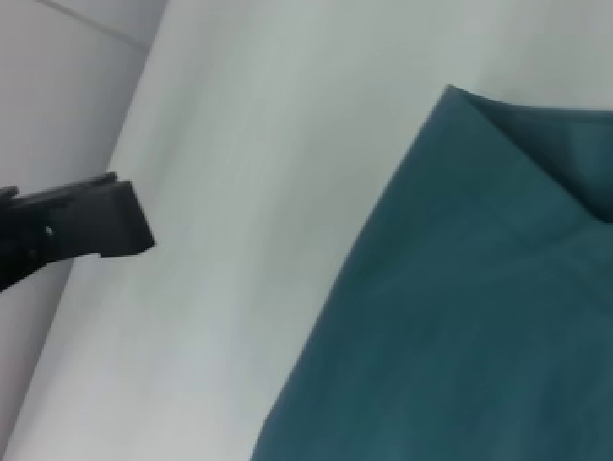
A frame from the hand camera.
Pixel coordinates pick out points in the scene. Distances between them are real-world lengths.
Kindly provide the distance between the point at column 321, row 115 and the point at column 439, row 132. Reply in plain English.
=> About 12.9 cm.
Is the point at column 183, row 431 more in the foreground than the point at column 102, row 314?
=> Yes
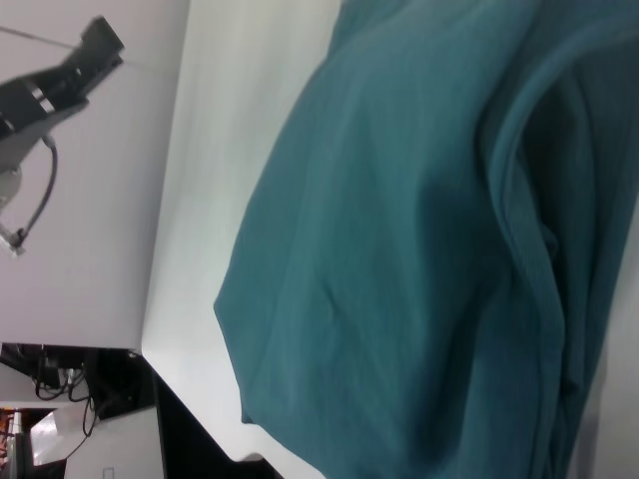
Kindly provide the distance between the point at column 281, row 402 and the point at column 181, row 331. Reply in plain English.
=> About 40.3 cm.
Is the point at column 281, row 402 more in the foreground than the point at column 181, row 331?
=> Yes
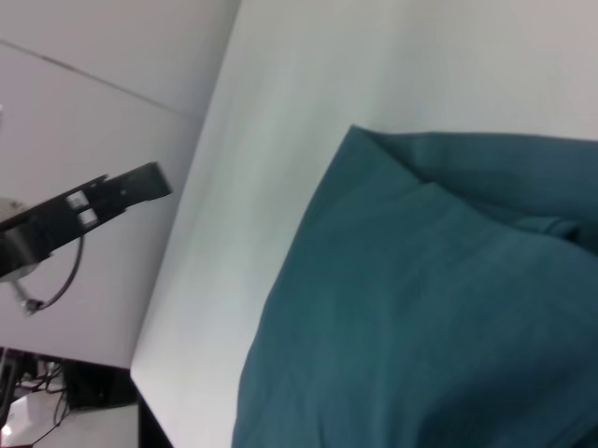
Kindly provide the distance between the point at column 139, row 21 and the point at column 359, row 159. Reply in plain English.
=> About 58.5 cm.
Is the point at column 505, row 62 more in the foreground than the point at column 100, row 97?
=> Yes
